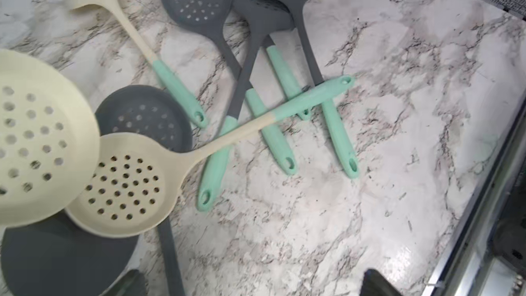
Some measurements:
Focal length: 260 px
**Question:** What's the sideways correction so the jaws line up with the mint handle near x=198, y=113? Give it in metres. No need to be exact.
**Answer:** 0.06 metres to the left.

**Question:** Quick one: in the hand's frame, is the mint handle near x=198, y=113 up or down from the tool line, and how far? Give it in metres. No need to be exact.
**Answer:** 0.03 metres down.

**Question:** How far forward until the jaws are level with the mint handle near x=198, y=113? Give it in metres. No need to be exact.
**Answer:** 0.23 metres.

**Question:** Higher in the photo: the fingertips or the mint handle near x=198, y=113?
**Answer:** The mint handle near x=198, y=113.

